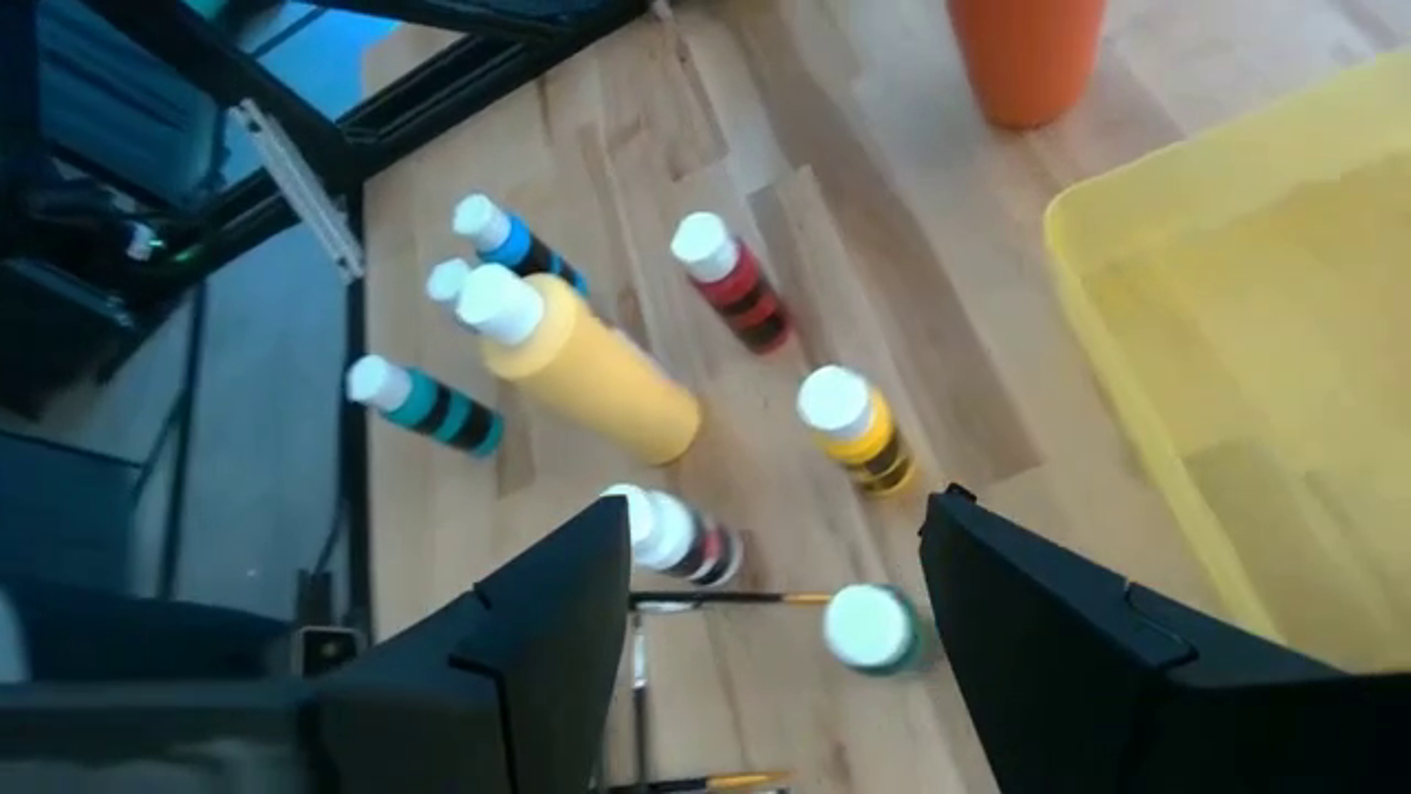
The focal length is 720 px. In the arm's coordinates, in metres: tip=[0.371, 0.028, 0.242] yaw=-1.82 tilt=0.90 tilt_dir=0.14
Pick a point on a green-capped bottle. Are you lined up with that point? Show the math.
Green-capped bottle: at (869, 629)
Spot straight below the gripper: (987, 665)
Offset right in the image ≈ -0.026 m
Offset up in the image ≈ 0.004 m
Image right, in the arm's axes = (cos(yaw), sin(yaw)) = (cos(-1.82), sin(-1.82)) = (-0.247, -0.969)
Image up, in the arm's axes = (-sin(yaw), cos(yaw)) = (0.969, -0.247)
Move = offset right × image right + offset up × image up = -0.026 × (-0.247, -0.969) + 0.004 × (0.969, -0.247) = (0.010, 0.024) m
New position = tip + move = (0.371, 0.028) + (0.010, 0.024) = (0.381, 0.052) m
Length of the move = √(0.010² + 0.024²) = 0.026 m
Lined up (within 0.02 m)? 0.026 ≥ 0.02, so no
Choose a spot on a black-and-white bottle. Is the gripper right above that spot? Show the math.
Black-and-white bottle: at (669, 532)
Spot straight below the gripper: (987, 665)
Offset right in the image ≈ -0.114 m
Offset up in the image ≈ 0.051 m
Image right, in the arm's axes = (cos(yaw), sin(yaw)) = (cos(-1.82), sin(-1.82)) = (-0.247, -0.969)
Image up, in the arm's axes = (-sin(yaw), cos(yaw)) = (0.969, -0.247)
Move = offset right × image right + offset up × image up = -0.114 × (-0.247, -0.969) + 0.051 × (0.969, -0.247) = (0.078, 0.098) m
New position = tip + move = (0.371, 0.028) + (0.078, 0.098) = (0.449, 0.126) m
Length of the move = √(0.078² + 0.098²) = 0.125 m
Lined up (within 0.02 m)? 0.125 ≥ 0.02, so no
